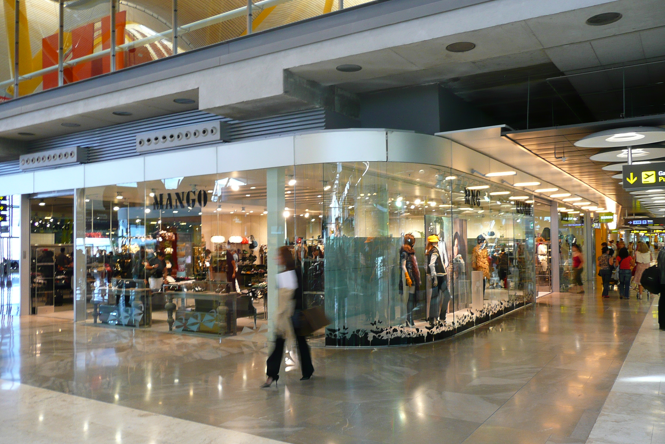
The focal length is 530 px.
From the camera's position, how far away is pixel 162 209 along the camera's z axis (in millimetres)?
10917

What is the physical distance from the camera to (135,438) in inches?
185

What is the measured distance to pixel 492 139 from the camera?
9240mm

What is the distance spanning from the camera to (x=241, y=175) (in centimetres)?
984

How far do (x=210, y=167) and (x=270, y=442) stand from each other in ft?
21.7

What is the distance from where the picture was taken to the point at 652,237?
240 feet

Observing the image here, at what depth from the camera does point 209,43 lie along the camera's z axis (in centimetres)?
962

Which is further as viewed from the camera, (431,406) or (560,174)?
(560,174)

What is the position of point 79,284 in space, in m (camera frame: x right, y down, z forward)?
(-5.87, 1.46, 12.45)

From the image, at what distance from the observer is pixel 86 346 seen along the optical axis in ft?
30.7

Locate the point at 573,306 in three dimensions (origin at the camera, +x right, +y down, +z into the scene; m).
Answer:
(6.44, 2.25, 14.26)

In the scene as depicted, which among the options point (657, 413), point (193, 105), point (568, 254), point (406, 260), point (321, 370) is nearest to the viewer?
point (657, 413)

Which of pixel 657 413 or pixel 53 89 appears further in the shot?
pixel 53 89

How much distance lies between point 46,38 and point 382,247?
976 cm

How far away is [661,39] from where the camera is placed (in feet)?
23.8

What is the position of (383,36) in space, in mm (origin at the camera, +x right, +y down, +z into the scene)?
(719, -2607, 7513)

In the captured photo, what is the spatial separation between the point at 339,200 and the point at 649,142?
4.80m

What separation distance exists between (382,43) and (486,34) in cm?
142

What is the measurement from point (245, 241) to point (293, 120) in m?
2.37

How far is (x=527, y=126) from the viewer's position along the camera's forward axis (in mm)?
9577

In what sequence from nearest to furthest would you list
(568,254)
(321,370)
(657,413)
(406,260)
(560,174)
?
(657,413)
(321,370)
(406,260)
(560,174)
(568,254)

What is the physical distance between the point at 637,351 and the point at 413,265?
3623 mm
